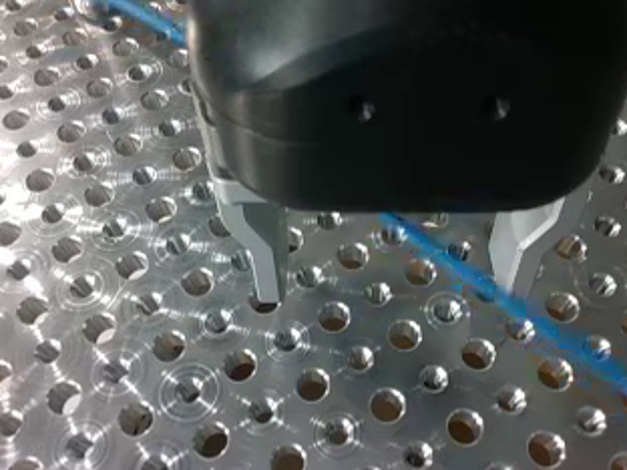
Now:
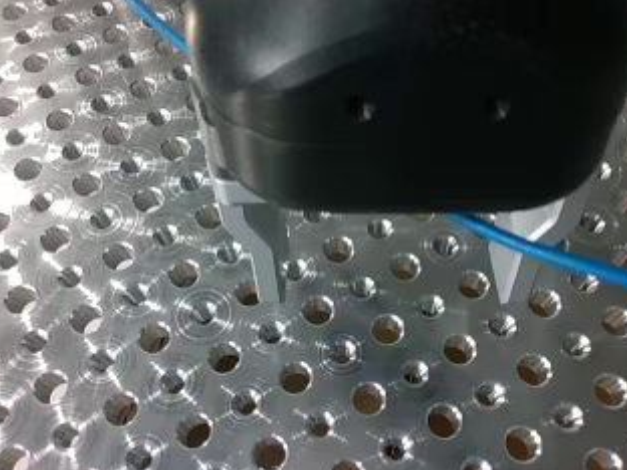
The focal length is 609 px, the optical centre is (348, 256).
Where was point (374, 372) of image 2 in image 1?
[392, 379]
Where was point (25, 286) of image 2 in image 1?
[37, 296]
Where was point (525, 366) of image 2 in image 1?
[546, 370]
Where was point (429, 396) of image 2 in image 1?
[449, 402]
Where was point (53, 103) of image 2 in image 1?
[64, 115]
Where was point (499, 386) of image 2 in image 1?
[520, 391]
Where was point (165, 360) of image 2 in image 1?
[180, 369]
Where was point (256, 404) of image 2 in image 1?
[273, 412]
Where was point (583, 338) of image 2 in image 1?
[603, 341]
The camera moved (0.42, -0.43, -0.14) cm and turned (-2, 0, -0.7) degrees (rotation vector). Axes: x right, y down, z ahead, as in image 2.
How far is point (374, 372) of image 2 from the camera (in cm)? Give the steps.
In image 1: (392, 379)
Lens distortion: small
Without the rotation = (392, 379) rotated by (2, 0, 0.7) degrees = (390, 358)
Shift in x = 390 − 374 = 16 px
Pixels from centre = 390 − 348 = 42 px
Depth = (focal length × move right − pixels from centre × move ahead) / shift = (609 × 0.42 − 42 × (-0.14)) / 16 = (255.78 − (-5.88)) / 16 = 261.66 / 16 = 16.4 cm
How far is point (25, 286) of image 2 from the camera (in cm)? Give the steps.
In image 1: (37, 296)
Lens distortion: small
Without the rotation = (37, 296) rotated by (2, 0, 0.7) degrees = (37, 271)
Shift in y = 271 − 286 = -15 px
Pixels from centre = 271 − 256 = 15 px
Depth = (focal length × move down − pixels from centre × move ahead) / shift = (609 × (-0.43) − 15 × (-0.14)) / (-15) = (-261.87 − (-2.1)) / (-15) = -259.77 / (-15) = 17.3 cm
